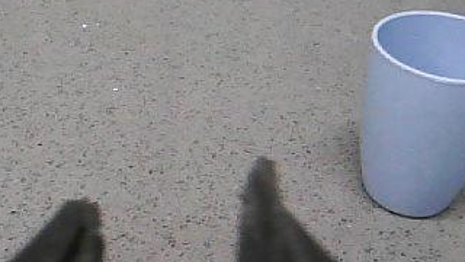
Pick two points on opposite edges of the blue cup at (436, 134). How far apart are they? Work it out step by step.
True size ≈ 12.1 cm
Edge pixels: (426, 216), (451, 13)
Apparent size = √((451 - 426)² + (216 - 13)²) = 205 px
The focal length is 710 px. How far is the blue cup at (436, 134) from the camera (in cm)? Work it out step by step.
Distance from the camera = focal length · true size / apparent size = 710 · 12.1 / 205 = 41.9 cm
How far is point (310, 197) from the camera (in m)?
0.44
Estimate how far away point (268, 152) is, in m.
0.48
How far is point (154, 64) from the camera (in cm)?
56.9
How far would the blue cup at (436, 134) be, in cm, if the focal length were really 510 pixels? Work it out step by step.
Distance from the camera = focal length · true size / apparent size = 510 · 12.1 / 205 = 30.1 cm
